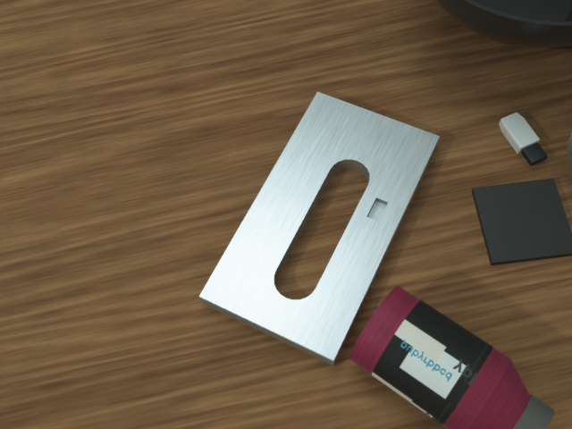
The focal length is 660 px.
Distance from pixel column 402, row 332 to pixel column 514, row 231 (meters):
0.120
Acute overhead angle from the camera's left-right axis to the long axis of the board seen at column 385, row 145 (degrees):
63
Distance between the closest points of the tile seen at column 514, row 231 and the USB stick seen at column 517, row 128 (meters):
0.012
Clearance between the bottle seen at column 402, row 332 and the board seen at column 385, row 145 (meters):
0.009
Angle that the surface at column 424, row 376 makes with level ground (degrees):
37
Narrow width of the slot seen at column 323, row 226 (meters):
0.027
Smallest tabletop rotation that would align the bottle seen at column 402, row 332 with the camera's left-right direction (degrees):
37
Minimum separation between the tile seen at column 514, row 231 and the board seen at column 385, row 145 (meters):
0.032
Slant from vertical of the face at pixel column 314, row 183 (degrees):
90
